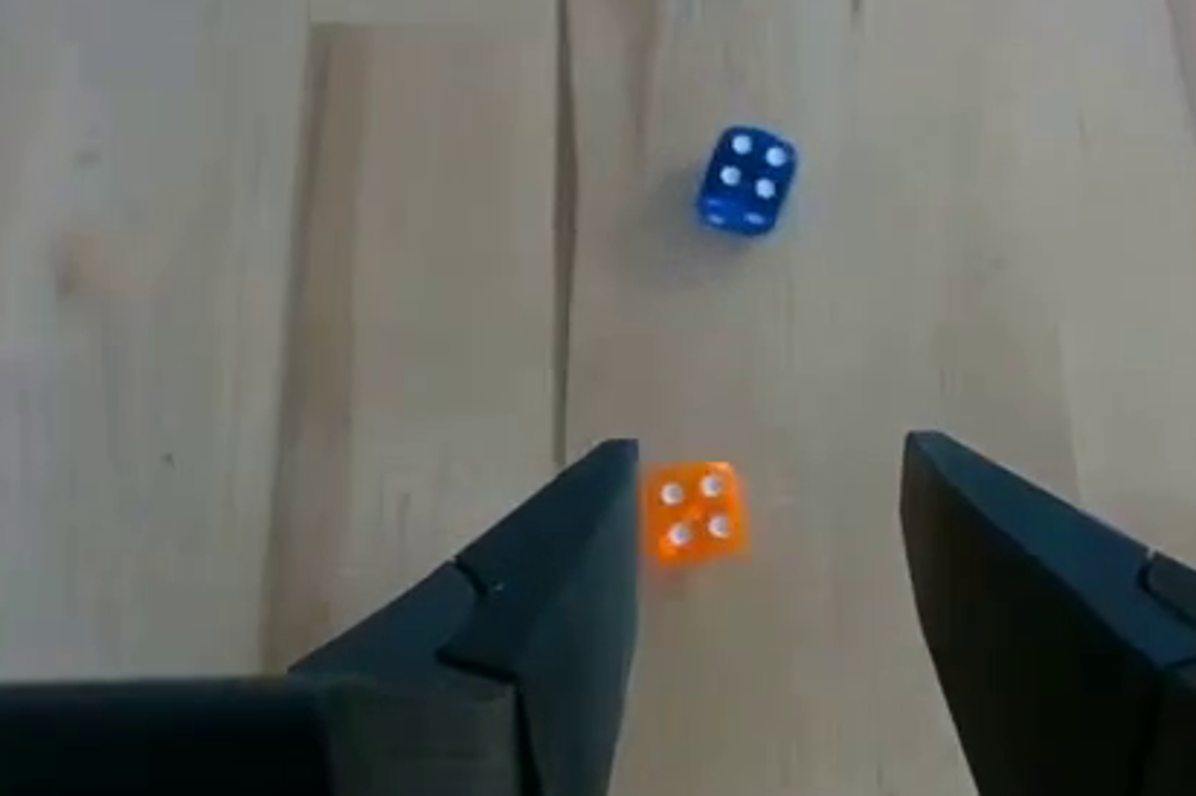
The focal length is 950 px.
If this image loads line by line from the bottom up, which of the small blue die at (747,184) or the tiny orange die at (689,492) appears on screen first?
(a) the tiny orange die (b) the small blue die
Answer: a
In a top-to-bottom list of what's in the photo, would the small blue die at (747,184) be placed after the tiny orange die at (689,492)?
(a) yes (b) no
Answer: b
